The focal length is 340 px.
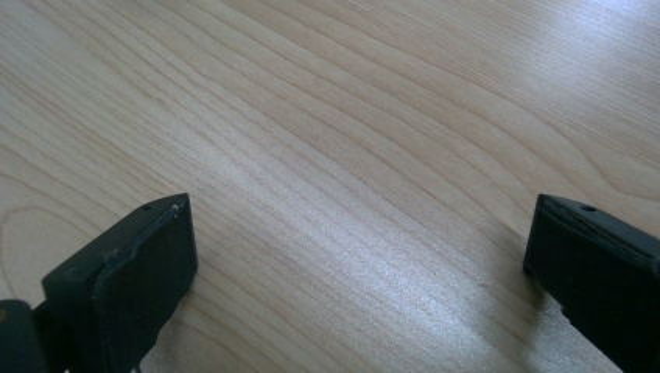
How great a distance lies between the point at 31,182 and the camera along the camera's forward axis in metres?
0.109

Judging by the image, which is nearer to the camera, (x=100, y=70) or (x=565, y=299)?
(x=565, y=299)

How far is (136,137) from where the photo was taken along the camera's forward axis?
0.117 meters

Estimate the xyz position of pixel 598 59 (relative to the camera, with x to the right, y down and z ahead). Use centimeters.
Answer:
(10.6, -5.0, 13.3)

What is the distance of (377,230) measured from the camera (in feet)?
0.334

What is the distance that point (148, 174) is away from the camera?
0.110 metres

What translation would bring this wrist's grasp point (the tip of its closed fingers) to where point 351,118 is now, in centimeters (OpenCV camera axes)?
(-0.1, -3.0, 0.8)

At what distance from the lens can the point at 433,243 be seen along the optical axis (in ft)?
0.328

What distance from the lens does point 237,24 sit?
143 mm

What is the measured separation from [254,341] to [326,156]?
2.35 inches

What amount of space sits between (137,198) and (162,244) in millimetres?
47

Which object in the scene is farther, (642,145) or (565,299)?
(642,145)

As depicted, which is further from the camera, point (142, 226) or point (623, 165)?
point (623, 165)

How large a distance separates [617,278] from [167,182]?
0.381 ft

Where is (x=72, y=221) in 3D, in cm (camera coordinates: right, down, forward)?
(-7.9, 1.1, 10.3)

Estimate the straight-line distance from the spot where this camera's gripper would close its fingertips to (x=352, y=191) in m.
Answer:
0.007

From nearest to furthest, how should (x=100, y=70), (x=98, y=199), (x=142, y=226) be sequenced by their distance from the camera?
1. (x=142, y=226)
2. (x=98, y=199)
3. (x=100, y=70)

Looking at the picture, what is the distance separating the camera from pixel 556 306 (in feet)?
0.301

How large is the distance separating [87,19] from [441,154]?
0.518 feet

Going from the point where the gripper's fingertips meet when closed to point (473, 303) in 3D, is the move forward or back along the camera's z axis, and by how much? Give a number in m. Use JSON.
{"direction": "back", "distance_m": 0.020}

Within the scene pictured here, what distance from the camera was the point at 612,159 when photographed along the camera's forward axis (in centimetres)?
11.2

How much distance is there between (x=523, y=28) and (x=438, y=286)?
11.7cm

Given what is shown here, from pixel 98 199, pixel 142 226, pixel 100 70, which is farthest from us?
pixel 100 70

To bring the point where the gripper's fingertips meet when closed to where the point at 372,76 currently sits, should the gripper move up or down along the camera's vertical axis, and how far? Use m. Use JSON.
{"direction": "up", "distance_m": 0.048}

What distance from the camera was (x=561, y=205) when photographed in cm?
7.3

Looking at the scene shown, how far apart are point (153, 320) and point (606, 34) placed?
0.189m

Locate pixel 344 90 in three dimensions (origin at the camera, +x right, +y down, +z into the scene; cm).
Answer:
(0.6, -3.5, 12.6)
